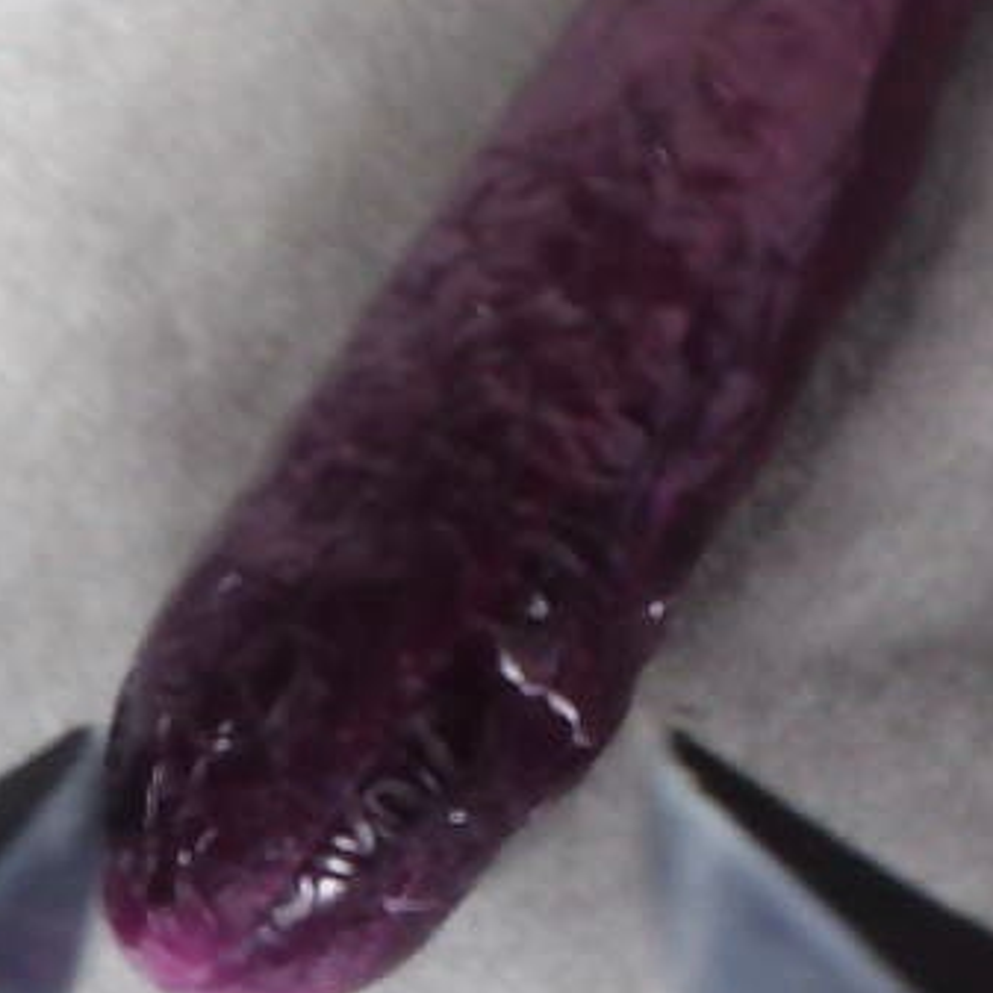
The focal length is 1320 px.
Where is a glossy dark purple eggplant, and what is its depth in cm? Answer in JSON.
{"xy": [408, 637], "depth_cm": 11.2}
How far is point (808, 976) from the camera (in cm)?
9.5
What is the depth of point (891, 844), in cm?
13.4
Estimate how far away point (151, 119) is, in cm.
16.7
